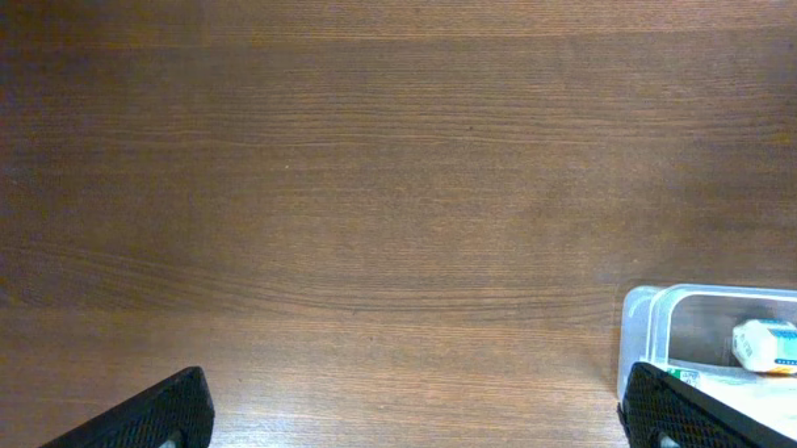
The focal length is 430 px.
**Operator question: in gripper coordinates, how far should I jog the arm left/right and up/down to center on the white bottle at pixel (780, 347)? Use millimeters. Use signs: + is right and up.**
(288, -156)

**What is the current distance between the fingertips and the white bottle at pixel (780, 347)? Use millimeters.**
382

